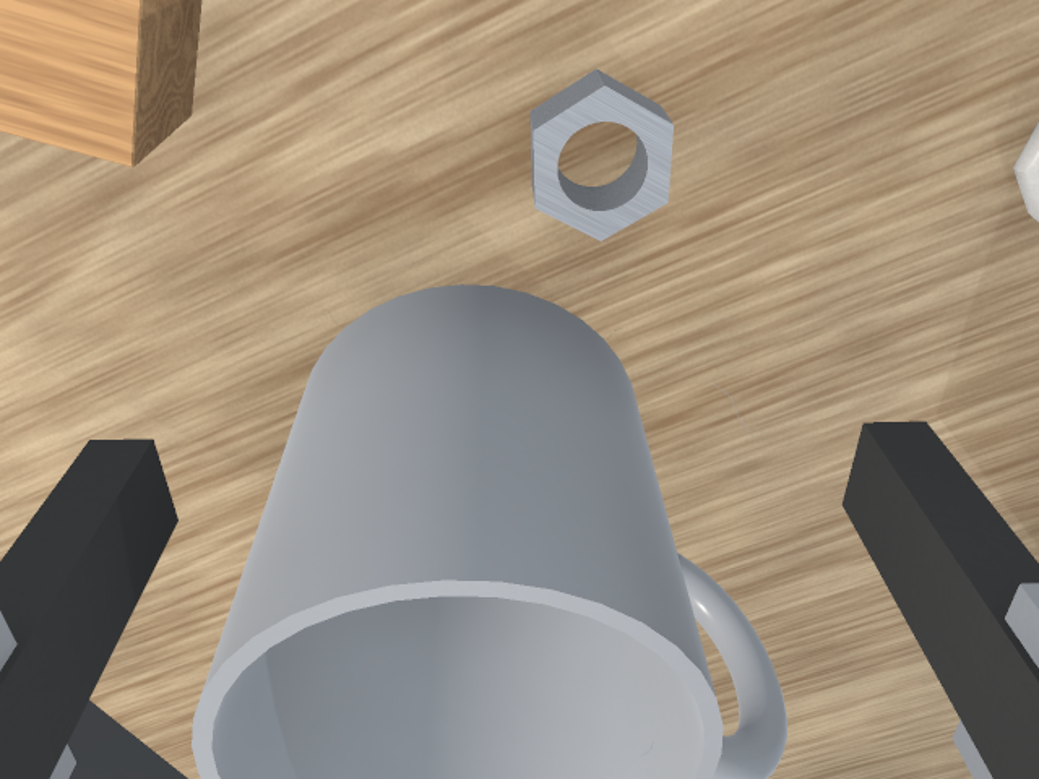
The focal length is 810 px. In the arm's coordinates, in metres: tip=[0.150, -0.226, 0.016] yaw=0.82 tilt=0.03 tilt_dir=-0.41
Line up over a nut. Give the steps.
Nut: pixel (619, 193)
Going straight down, the gripper lands at: (504, 293)
Offset right in the image ≈ 0.024 m
Offset up in the image ≈ 0.025 m
Image right, in the arm's axes = (cos(yaw), sin(yaw)) = (cos(0.82), sin(0.82)) = (0.682, 0.731)
Image up, in the arm's axes = (-sin(yaw), cos(yaw)) = (-0.731, 0.682)
Move = offset right · image right + offset up · image up = 0.024 · (0.682, 0.731) + 0.025 · (-0.731, 0.682) = (-0.002, 0.035) m
Goal = tip + move = (0.150, -0.226) + (-0.002, 0.035) = (0.148, -0.191) m
Length of the move = √((-0.002)² + 0.035²) = 0.035 m
Lined up before the move (within 0.02 m)? 0.035 ≥ 0.02, so no
